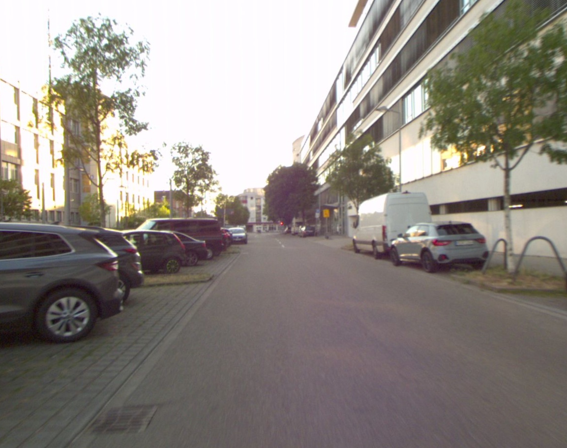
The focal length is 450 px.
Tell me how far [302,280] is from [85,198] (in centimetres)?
6823

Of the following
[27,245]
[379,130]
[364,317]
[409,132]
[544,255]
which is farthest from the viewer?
[379,130]

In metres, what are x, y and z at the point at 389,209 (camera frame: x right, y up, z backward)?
(3.97, 0.53, -16.71)

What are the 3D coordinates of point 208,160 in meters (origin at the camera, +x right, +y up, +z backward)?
(-4.36, 3.73, -26.48)

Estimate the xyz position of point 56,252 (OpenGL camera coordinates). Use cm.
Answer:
(-306, -38, -611)

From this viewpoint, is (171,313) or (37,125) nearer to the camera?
(171,313)

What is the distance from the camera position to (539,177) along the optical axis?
15.6 metres

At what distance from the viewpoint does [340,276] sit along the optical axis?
13584 millimetres

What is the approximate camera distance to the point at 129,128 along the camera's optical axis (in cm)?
1178

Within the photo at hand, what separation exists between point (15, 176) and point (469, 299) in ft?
190

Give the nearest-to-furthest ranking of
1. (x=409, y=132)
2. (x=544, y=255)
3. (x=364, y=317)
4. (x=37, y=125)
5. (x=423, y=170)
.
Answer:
(x=364, y=317) < (x=37, y=125) < (x=544, y=255) < (x=423, y=170) < (x=409, y=132)

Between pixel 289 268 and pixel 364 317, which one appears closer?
pixel 364 317

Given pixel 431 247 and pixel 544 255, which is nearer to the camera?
pixel 431 247

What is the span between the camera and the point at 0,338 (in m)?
5.50

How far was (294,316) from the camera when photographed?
805cm

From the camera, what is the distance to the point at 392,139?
3322 centimetres

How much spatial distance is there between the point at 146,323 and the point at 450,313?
535 centimetres

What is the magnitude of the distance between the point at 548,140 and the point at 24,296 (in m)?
9.29

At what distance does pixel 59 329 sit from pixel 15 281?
2.67 ft

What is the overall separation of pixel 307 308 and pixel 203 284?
4658 millimetres

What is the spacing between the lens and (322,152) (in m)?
74.2

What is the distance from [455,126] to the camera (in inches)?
371

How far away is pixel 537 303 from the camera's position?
8294 mm
